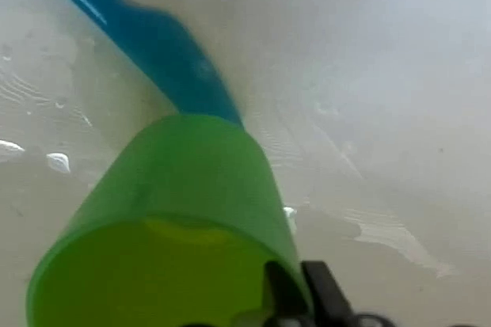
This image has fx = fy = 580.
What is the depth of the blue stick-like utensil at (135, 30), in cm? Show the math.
Physical size ~ 1.9 cm
Edges: (119, 47), (157, 9)
Apparent size = sqrt((157 - 119)**2 + (47 - 9)**2) = 54 px
Distance = focal length * physical size / apparent size = 580 * 1.9 / 54 = 20.4 cm
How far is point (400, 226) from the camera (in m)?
0.276
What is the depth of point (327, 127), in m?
0.245
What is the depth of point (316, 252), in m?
0.279
